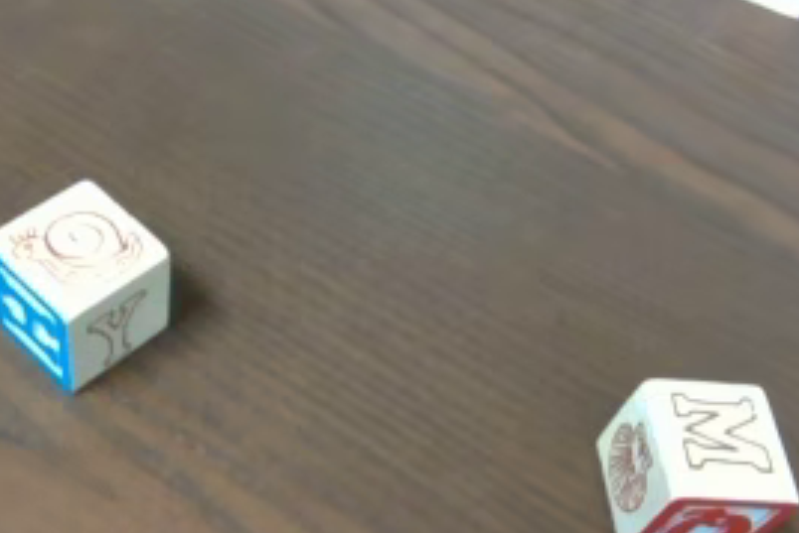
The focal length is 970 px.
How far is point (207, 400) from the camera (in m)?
0.231
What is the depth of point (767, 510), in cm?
20.5
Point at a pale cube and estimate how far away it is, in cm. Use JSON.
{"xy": [73, 260], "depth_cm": 21.0}
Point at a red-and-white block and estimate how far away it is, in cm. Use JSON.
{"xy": [702, 489], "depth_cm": 20.1}
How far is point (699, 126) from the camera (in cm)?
31.4
